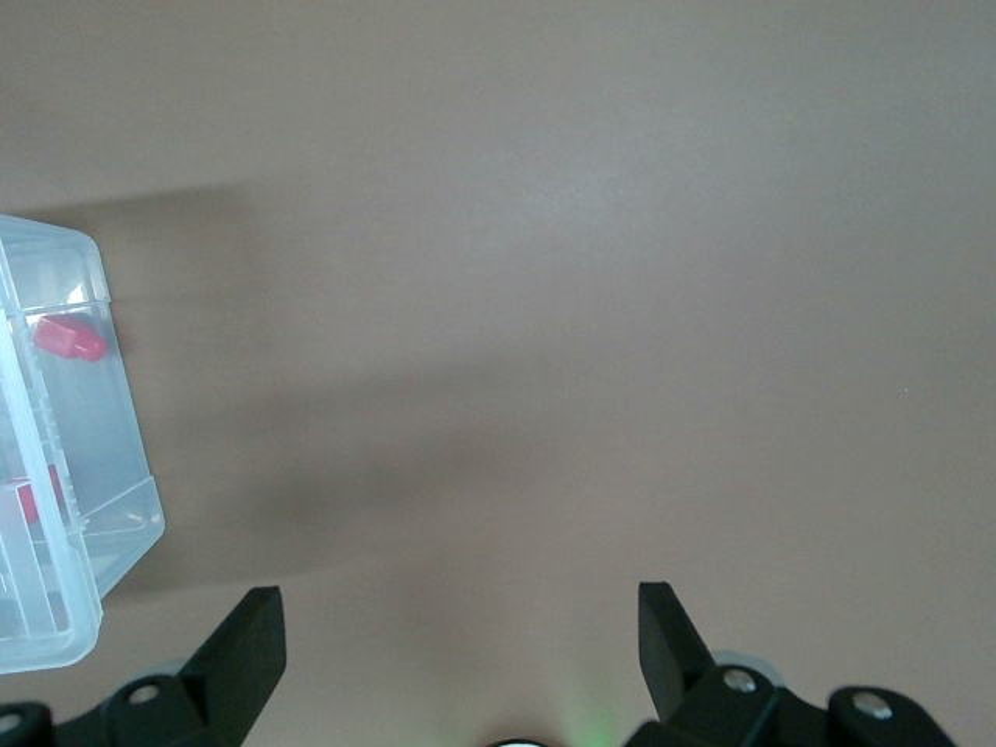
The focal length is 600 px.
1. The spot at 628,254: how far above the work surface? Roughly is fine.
0 mm.
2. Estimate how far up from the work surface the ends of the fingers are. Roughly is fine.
464 mm.
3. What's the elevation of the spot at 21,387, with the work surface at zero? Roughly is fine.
194 mm.
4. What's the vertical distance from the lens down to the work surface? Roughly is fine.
614 mm.
